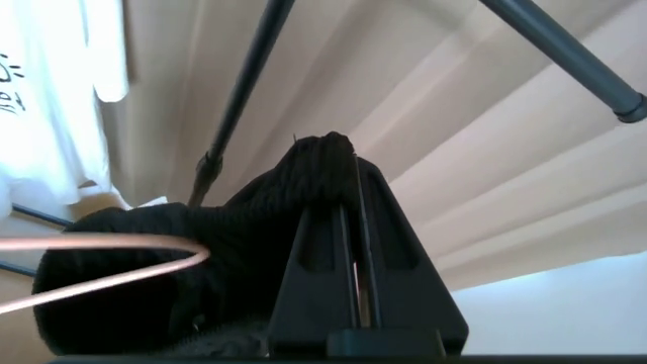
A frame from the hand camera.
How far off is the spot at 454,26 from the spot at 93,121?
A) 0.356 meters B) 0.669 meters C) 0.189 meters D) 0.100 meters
B
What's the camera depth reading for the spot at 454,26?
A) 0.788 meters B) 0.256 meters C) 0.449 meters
C
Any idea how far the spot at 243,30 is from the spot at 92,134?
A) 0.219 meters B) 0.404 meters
B
